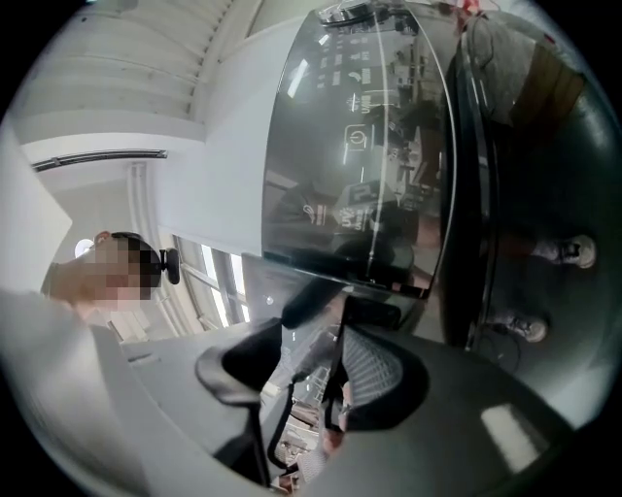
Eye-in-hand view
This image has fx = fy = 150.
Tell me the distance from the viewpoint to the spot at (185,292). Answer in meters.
3.012 m.
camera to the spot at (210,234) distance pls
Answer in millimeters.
1425 mm.
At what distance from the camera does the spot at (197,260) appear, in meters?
2.441 m.
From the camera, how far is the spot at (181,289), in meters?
2.915 m.
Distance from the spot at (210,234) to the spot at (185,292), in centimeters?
300.8 cm.
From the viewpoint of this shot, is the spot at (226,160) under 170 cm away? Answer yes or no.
Yes.
